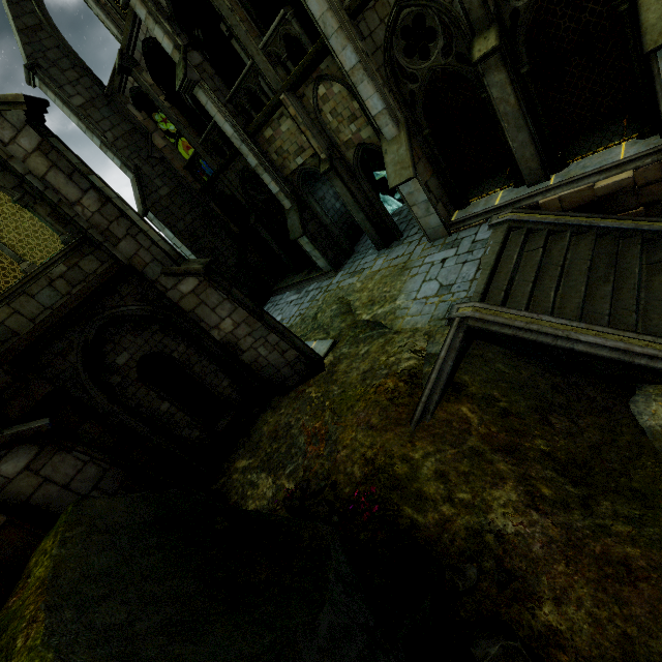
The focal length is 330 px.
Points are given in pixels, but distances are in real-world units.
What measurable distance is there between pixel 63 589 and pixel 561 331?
8481mm

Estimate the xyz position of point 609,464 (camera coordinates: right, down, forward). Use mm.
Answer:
(4744, 2280, 5633)

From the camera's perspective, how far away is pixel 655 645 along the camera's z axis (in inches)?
147

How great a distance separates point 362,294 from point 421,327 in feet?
13.2

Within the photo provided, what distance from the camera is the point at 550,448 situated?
604 centimetres

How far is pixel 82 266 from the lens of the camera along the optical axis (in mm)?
7324

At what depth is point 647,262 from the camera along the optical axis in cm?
763

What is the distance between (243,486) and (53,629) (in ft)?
17.3

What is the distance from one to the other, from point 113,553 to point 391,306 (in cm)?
852

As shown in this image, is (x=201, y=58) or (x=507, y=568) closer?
(x=507, y=568)

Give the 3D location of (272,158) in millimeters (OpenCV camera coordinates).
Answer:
(-2429, -7158, 13758)

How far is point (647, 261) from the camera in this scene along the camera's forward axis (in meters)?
7.65

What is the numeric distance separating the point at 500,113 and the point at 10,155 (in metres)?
11.0

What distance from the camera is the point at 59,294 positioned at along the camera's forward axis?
23.1 ft

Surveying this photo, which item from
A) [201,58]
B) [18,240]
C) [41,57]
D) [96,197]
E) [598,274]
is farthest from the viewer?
[41,57]

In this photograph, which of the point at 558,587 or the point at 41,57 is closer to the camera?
the point at 558,587

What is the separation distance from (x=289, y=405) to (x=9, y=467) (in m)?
5.61

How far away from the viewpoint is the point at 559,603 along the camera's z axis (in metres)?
4.25

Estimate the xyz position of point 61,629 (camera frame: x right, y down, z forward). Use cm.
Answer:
(-225, 249, 276)

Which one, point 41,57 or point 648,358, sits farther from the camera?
point 41,57

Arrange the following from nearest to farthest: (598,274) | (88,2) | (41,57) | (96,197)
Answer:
(96,197), (598,274), (41,57), (88,2)

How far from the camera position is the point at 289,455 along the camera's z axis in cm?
764

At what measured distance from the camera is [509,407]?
6.50 meters
